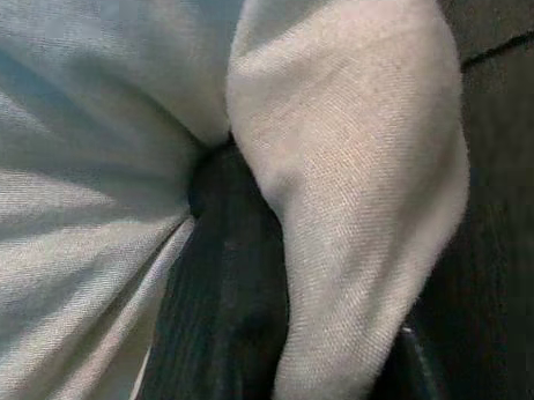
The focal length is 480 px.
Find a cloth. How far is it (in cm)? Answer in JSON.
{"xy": [221, 325], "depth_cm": 5.4}
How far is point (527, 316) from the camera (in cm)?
15.9
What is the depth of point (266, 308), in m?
0.06
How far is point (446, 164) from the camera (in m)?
0.06
